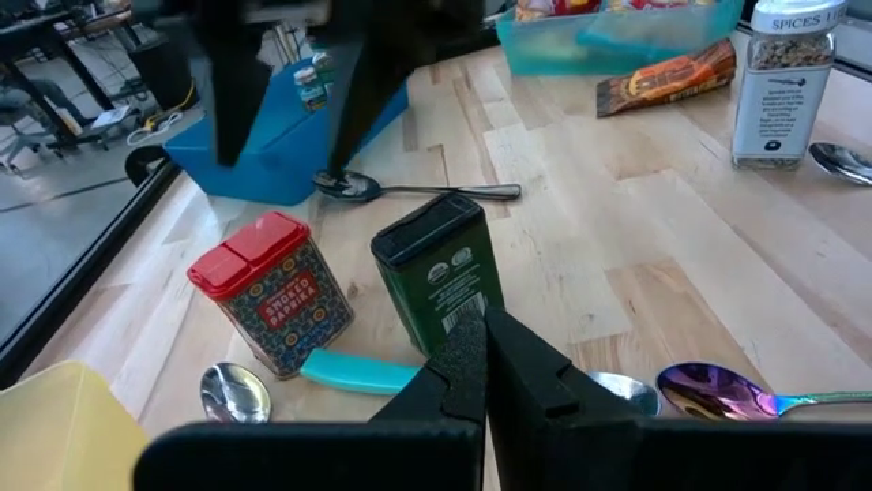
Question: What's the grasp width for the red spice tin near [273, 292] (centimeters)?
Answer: 6 cm

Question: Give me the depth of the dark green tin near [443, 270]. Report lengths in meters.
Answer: 0.22 m

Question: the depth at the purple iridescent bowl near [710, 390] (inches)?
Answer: 8 in

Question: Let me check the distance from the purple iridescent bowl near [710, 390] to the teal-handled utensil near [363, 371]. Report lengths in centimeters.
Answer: 17 cm

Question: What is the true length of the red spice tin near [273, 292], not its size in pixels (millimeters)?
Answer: 91 mm

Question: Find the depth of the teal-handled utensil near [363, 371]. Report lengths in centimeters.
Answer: 25 cm

